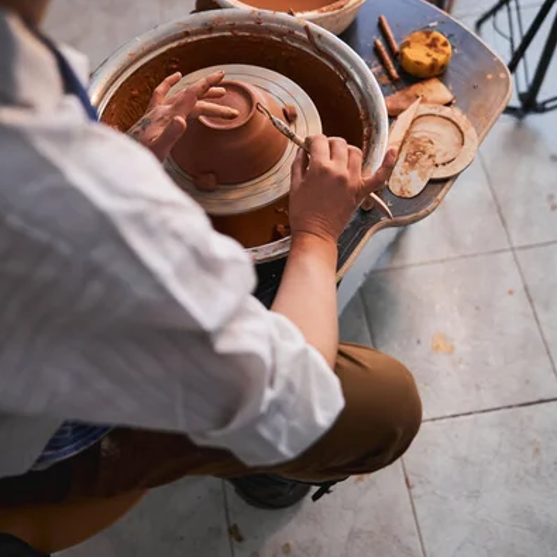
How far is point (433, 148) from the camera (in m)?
1.24
